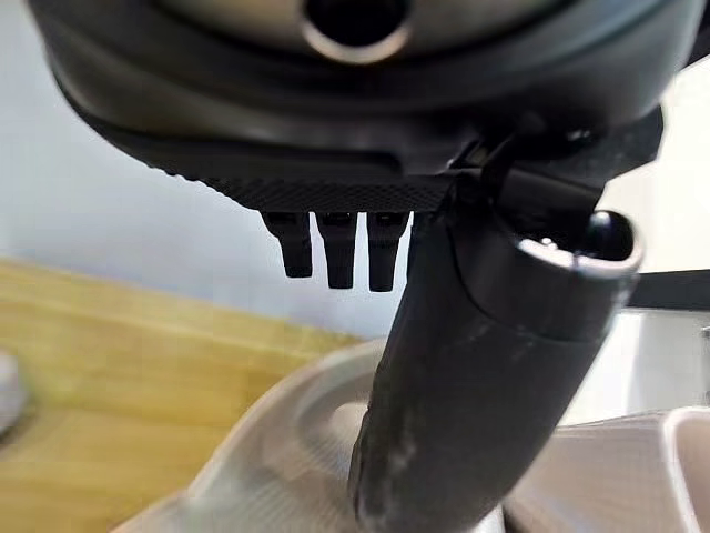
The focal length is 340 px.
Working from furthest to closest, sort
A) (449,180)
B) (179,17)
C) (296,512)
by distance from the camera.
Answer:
(296,512)
(449,180)
(179,17)

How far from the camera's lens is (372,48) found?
40 millimetres

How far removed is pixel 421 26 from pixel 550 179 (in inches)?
1.06

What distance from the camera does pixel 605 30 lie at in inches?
1.46

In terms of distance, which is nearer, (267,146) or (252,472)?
(267,146)

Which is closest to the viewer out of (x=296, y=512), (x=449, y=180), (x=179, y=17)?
(x=179, y=17)

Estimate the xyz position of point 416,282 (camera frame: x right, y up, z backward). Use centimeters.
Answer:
(0.9, -0.1, -6.4)

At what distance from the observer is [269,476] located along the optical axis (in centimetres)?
11.6

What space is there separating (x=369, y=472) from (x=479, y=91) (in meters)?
0.086

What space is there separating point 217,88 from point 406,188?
0.126 ft

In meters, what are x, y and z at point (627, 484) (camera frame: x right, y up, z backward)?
(0.084, -0.068, -0.109)

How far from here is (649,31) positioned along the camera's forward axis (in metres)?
0.038

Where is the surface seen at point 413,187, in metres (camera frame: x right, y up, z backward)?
(0.008, 0.019, -0.069)

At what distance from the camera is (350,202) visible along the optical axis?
7.9cm

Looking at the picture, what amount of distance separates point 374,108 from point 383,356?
53mm

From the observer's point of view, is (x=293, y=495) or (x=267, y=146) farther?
(x=293, y=495)

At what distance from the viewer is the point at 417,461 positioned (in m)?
0.075

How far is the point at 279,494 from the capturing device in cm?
11.1

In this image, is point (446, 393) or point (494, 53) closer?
point (494, 53)

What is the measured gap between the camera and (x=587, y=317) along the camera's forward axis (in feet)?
0.167

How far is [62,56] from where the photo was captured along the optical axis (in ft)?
0.140

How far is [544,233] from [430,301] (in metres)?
0.021
